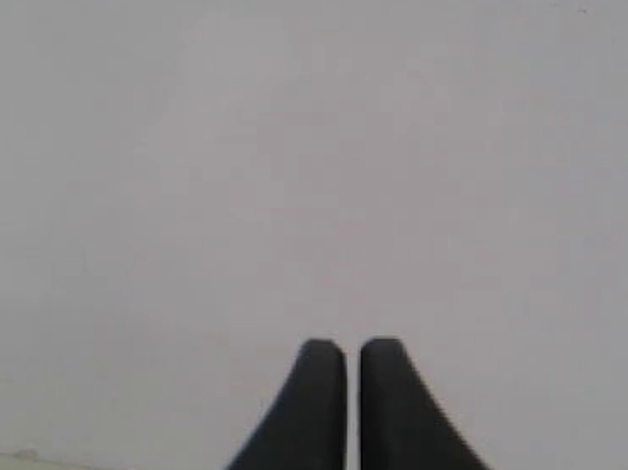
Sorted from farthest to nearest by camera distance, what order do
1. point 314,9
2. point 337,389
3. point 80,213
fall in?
point 80,213, point 314,9, point 337,389

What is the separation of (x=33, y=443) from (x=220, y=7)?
18.11 inches

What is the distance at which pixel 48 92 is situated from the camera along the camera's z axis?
0.706m

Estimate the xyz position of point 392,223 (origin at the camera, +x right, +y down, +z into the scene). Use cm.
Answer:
(6.7, -0.9, 71.7)

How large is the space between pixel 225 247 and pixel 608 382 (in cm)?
36.2

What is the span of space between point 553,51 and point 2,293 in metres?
0.526

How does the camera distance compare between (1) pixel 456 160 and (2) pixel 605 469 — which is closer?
(1) pixel 456 160

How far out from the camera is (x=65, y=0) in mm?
675

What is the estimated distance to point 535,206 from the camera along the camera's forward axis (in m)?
0.698

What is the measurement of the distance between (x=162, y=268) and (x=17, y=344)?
0.160m

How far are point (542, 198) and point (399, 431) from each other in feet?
2.074

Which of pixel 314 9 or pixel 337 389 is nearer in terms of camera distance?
pixel 337 389

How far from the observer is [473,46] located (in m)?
0.653

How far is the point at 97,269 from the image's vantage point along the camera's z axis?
2.509ft

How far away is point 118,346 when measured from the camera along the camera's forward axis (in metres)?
0.792

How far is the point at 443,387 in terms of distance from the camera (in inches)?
30.43

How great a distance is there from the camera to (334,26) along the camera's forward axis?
2.166 feet

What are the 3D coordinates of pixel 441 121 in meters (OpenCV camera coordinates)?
(0.105, -0.093, 0.678)

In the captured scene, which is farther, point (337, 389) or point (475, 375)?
point (475, 375)

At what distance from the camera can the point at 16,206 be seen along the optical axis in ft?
2.456

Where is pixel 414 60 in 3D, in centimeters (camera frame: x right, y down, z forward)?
(8.1, -14.0, 66.2)

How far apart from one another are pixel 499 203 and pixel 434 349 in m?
0.150

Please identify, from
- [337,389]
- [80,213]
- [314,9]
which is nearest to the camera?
[337,389]
